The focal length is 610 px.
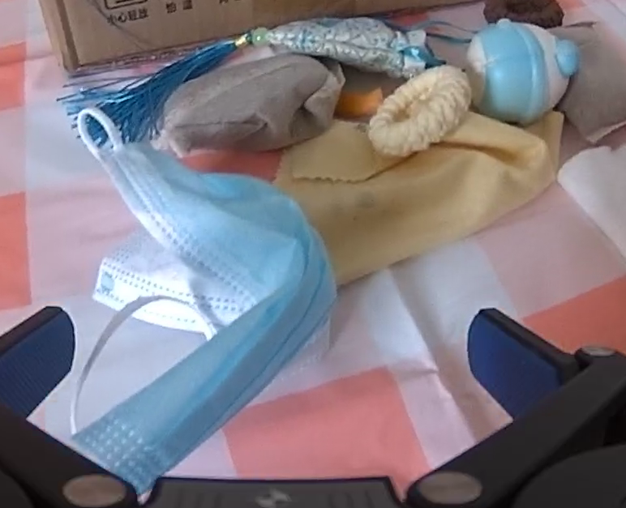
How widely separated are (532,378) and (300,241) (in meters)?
0.077

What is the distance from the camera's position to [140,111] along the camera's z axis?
25.2 centimetres

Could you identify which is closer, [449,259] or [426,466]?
[426,466]

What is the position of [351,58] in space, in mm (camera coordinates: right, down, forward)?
(18, -86, 258)

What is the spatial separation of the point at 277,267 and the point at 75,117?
14.8cm

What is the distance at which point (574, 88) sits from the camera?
262mm

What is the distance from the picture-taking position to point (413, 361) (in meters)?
0.195

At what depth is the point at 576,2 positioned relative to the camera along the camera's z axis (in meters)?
0.338

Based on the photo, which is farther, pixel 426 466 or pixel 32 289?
pixel 32 289

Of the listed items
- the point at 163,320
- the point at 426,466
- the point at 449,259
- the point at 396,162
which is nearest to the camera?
the point at 426,466

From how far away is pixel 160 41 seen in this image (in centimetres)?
27.4

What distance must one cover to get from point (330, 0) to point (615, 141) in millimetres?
160

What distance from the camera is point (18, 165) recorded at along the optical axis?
0.781ft

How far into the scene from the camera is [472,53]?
0.822ft

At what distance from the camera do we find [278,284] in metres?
0.160

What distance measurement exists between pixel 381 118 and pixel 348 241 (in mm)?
56

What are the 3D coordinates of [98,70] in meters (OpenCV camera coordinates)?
(-0.105, -0.088, 0.273)

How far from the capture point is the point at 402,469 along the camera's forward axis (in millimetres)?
176

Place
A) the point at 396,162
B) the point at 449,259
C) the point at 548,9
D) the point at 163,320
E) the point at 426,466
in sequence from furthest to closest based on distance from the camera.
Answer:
the point at 548,9 > the point at 396,162 > the point at 449,259 > the point at 163,320 > the point at 426,466

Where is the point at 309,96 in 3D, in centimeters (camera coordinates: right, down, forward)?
(-0.1, -6.3, 23.7)

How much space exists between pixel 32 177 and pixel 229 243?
11.9 cm

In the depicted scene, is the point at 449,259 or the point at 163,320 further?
the point at 449,259

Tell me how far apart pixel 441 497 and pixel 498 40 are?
22.5cm
